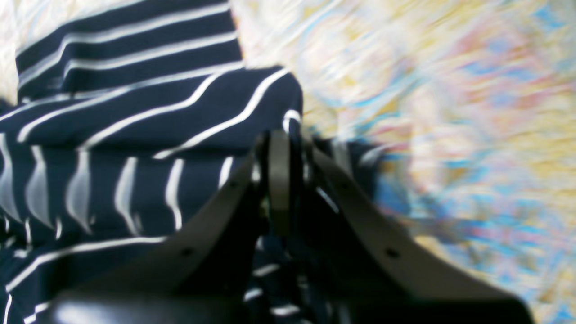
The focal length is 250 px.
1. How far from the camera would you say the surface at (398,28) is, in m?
0.210 m
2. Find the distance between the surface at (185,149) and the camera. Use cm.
17.3 cm
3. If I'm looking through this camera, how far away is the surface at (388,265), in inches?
2.0 in
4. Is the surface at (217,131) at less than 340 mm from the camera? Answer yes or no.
Yes
